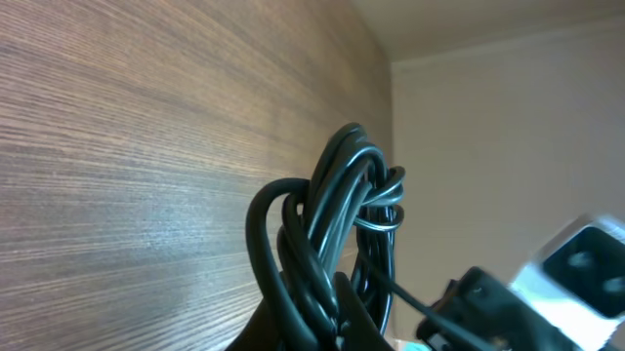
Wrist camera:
How much is the distance from pixel 81,161 to pixel 30,88 in cm? Answer in JSON.
Answer:
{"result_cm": 5.0}
Does pixel 604,247 appear deeper in the image than pixel 296,296? Answer in JSON.
Answer:
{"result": true}
How much farther into the scene does pixel 533,173 lie than pixel 230,81 in cm? Answer in JSON.
Answer:
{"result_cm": 41.3}
Does the camera see pixel 95,73 from a shorter distance than pixel 30,88? Answer in JSON.
Answer:
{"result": false}
